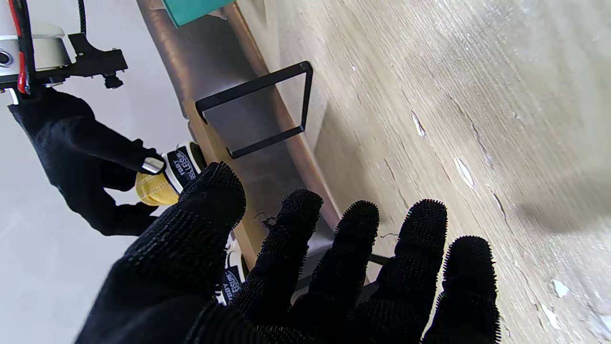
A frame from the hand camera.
**Compute the depth of the surface at (574, 168) in camera coordinates. Reply in plain English.**
I'd estimate 0.096 metres.

**Compute the depth of the surface at (480, 75) in camera coordinates. Reply in plain English.**
I'd estimate 0.117 metres.

**Compute the depth of the surface at (387, 123) in camera coordinates. Reply in plain English.**
I'd estimate 0.211 metres.

